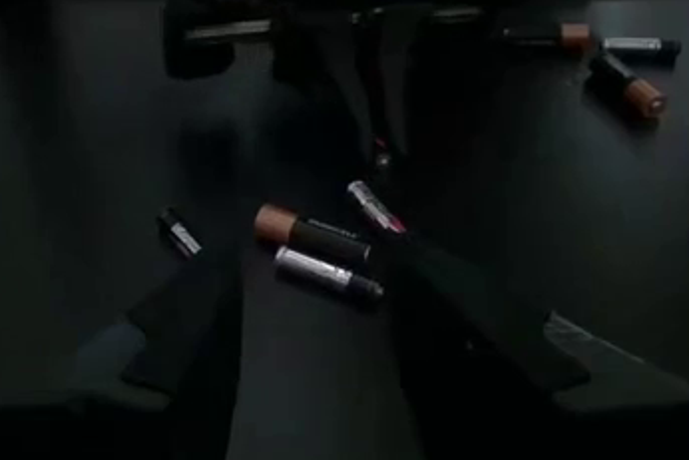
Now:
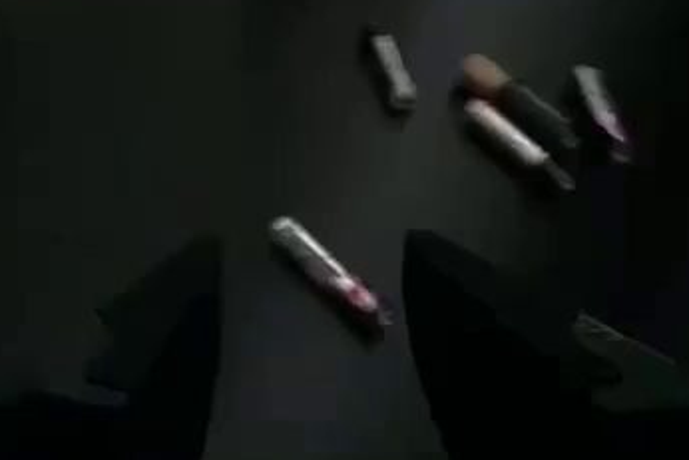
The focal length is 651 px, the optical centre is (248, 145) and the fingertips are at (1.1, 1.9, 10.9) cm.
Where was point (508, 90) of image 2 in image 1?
[297, 227]
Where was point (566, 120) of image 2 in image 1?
[354, 235]
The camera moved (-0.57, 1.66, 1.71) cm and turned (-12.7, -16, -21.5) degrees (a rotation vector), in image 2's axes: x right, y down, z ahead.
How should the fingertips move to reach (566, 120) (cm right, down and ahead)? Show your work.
Match in image 1: (354, 235)
Lens distortion: small
With the camera's turn undone = (354, 235) rotated by (12.7, 16, 21.5) degrees = (531, 165)
Shift in y = 165 − 120 = 45 px
Pixels from centre = 165 − 145 = 20 px
Depth = (focal length × move down − pixels from centre × move ahead) / shift = (651 × 1.66 − 20 × 1.71) / 45 = (1080.66 − 34.2) / 45 = 1046.46 / 45 = 23.3 cm
Right of the camera = (x − centre x) × depth / focal length = (566 − 248) × 23.3 / 651 = 11.4 cm
Down from the camera = (y − centre y) × depth / focal length = (120 − 145) × 23.3 / 651 = -0.9 cm
Offset = (right, down, depth) − fingertips = (11.4, -0.9, 23.3) − (1.1, 1.9, 10.9) = (10.3, -2.8, 12.4) cm
Would closing now pinch that exact spot? no
